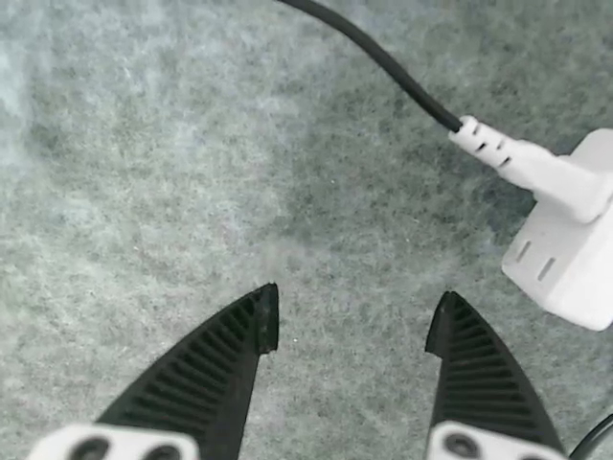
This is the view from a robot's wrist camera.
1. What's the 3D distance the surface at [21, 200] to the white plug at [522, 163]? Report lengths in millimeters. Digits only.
148
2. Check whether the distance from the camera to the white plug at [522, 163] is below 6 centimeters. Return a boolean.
False
